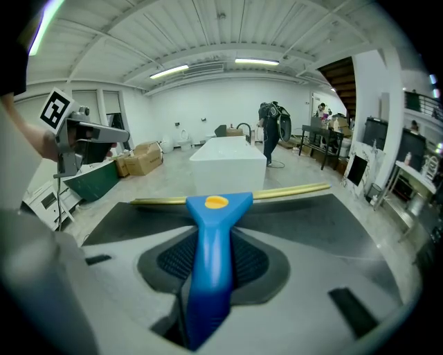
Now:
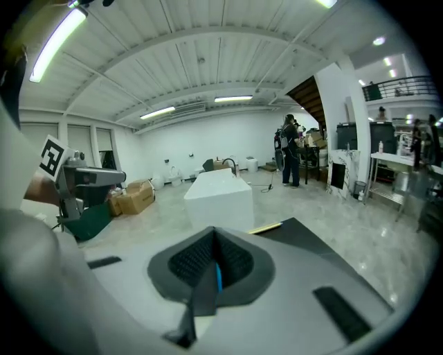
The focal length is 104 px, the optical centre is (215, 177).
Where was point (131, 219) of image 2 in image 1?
[138, 180]
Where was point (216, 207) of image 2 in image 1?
[223, 173]
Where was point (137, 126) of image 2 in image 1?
[147, 87]
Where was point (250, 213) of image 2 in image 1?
[259, 186]
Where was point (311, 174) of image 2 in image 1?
[328, 161]
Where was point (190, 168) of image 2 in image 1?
[201, 133]
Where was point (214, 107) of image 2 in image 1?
[233, 69]
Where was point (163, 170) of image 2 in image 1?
[173, 133]
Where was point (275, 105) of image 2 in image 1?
[303, 78]
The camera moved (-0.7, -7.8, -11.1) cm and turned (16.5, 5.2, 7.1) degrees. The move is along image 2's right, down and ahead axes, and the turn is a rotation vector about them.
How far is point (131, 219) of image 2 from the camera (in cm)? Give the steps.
Same point in image 1: (138, 180)
Lens distortion: too large to triangulate
Depth by eye ≈ 183.8 cm
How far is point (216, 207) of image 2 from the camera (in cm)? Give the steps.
Same point in image 1: (223, 173)
Lens distortion: small
With the camera's turn undone = (223, 173) rotated by (-16.5, -5.2, -7.1) degrees = (215, 203)
Parallax in y = 203 - 207 = -4 px, too small to triangulate
Depth by eye ≈ 108.7 cm
